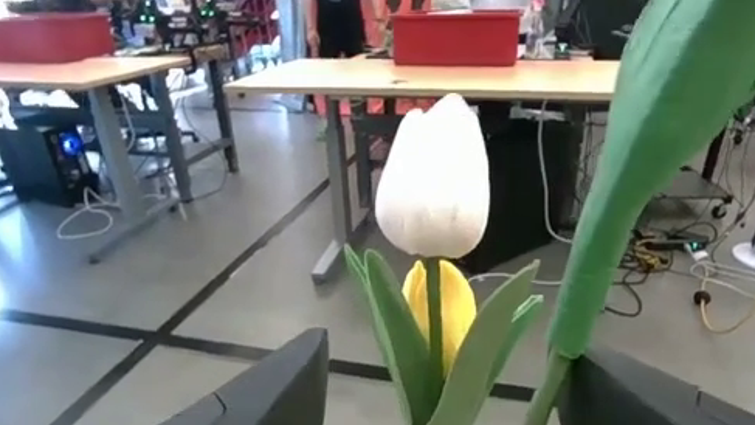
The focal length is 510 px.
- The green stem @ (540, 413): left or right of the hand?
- Right.
